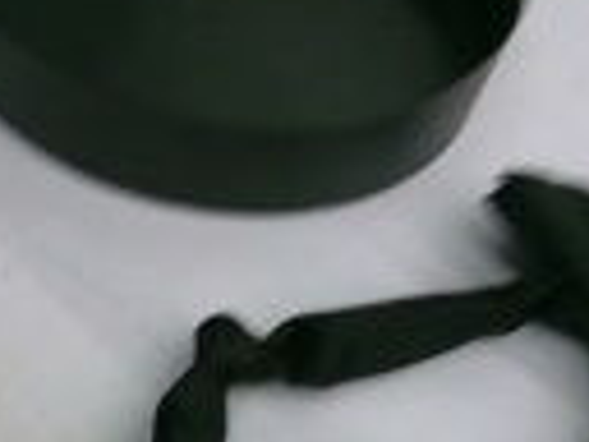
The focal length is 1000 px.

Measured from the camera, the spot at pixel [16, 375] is twenty centimetres away.
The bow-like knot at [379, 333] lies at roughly twenty-two centimetres from the camera.
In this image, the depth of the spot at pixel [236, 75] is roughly twenty-eight centimetres.
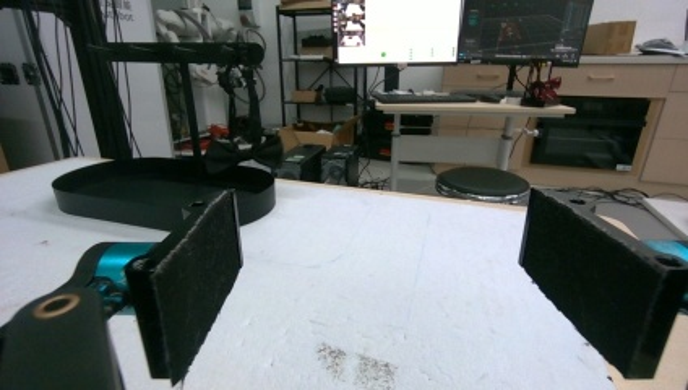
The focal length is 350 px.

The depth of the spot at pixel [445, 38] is one hundred seventy-three centimetres.
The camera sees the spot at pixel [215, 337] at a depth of twenty-three centimetres.
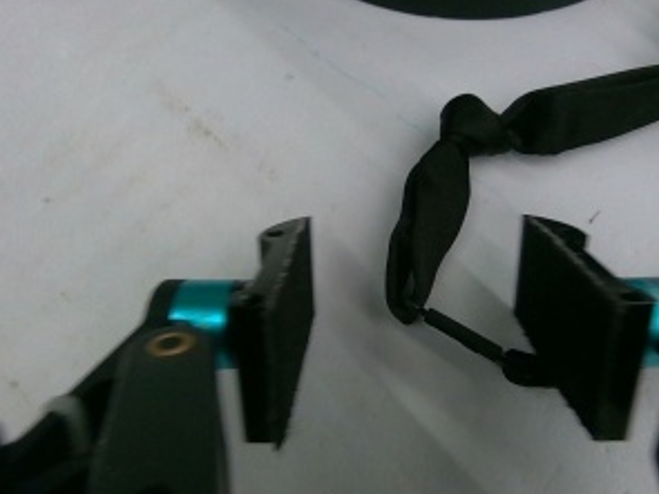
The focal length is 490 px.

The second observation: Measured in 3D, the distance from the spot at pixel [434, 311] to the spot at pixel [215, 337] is sixteen centimetres.
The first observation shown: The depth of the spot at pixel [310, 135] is twenty-three centimetres.
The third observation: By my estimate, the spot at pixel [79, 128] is thirteen centimetres from the camera.
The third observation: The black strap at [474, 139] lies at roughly eleven centimetres from the camera.
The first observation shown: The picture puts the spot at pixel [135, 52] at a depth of twenty-seven centimetres.
